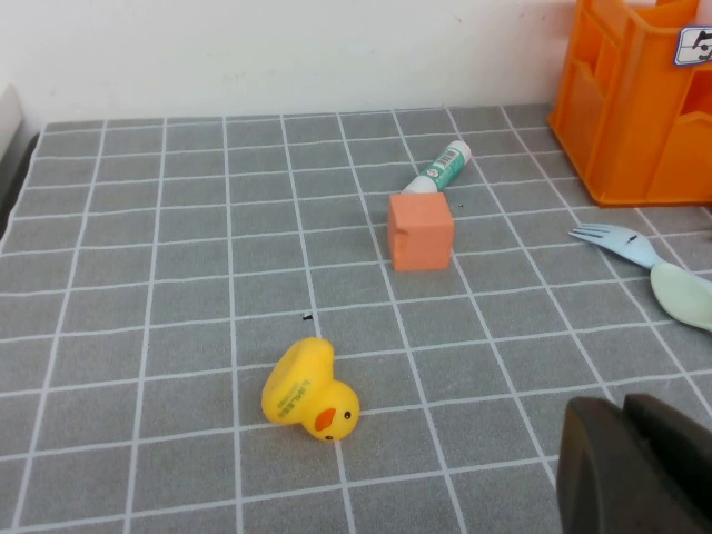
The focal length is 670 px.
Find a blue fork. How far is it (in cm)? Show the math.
Location: (617, 244)
Opposite edges: (583, 224), (662, 259)
Size in pixels = sqrt((662 - 583)**2 + (259 - 224)**2) = 86 px
True size ~ 5.9 cm
Distance from the camera = focal length * true size / size in pixels = 670 * 5.9 / 86 = 46.0 cm
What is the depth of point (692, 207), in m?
0.504
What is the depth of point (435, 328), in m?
0.405
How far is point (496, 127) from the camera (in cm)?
59.9
